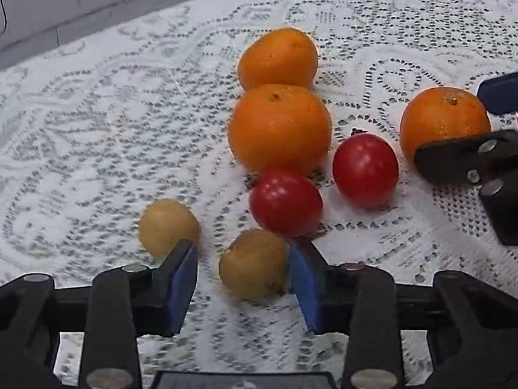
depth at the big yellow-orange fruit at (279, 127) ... 20 centimetres
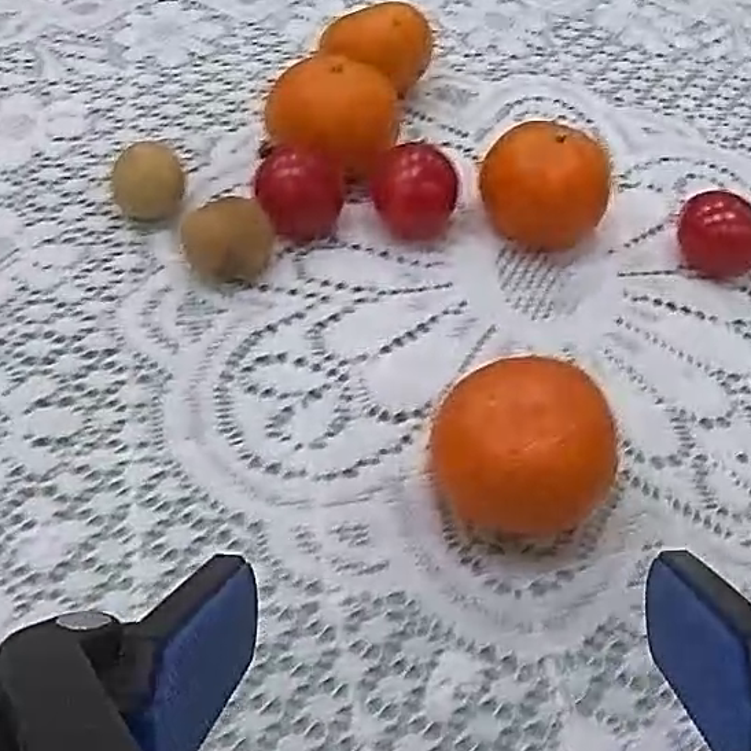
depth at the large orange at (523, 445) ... 24 centimetres
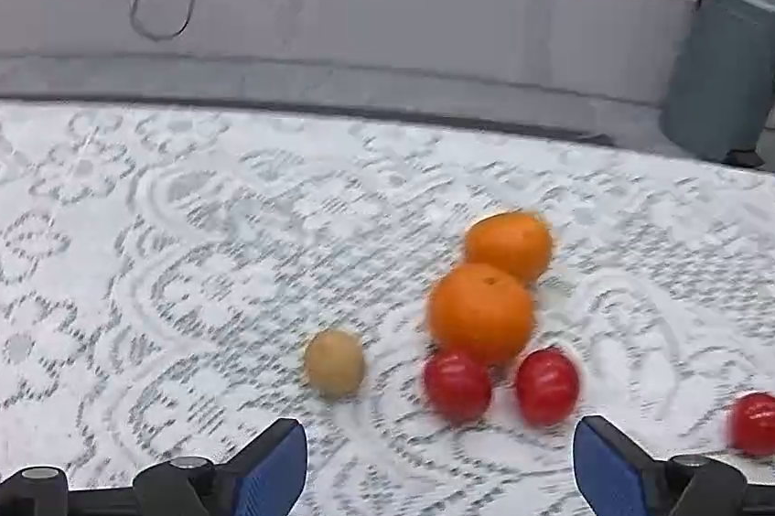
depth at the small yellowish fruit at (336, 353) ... 27 centimetres
